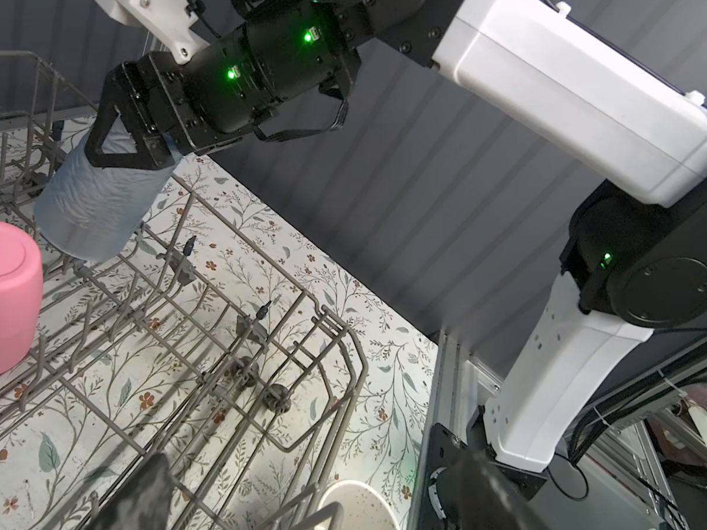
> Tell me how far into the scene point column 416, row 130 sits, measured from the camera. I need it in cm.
64
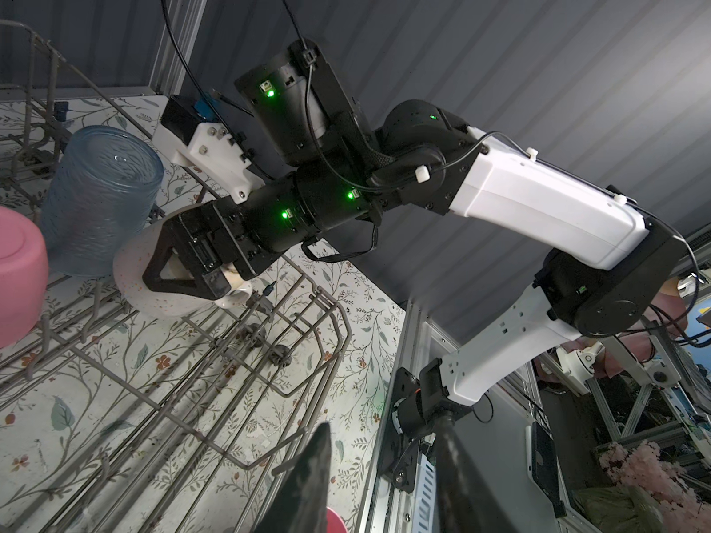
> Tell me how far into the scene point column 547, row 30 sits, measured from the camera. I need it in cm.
46
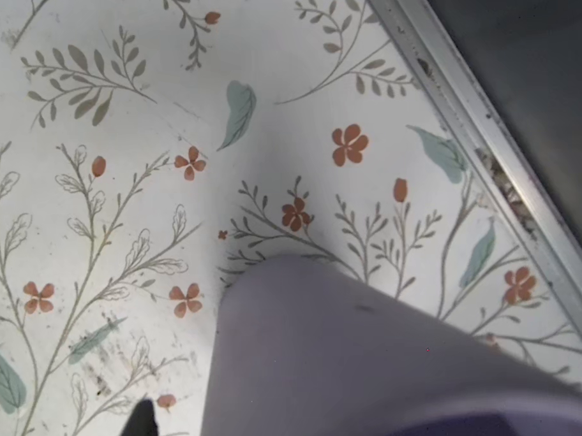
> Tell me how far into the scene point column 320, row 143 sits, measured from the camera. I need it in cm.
19
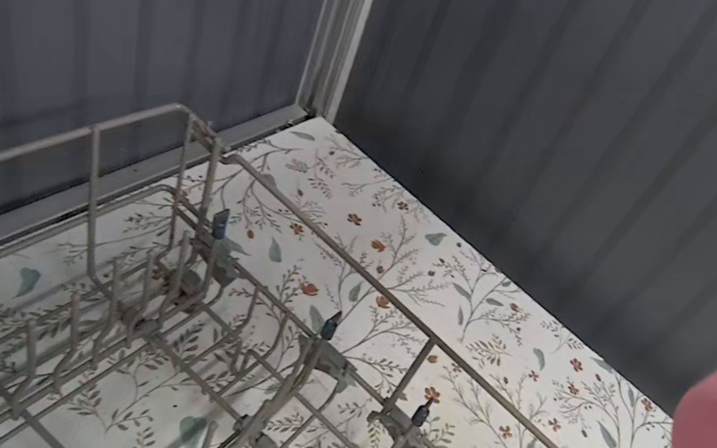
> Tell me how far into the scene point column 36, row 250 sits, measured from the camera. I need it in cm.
51
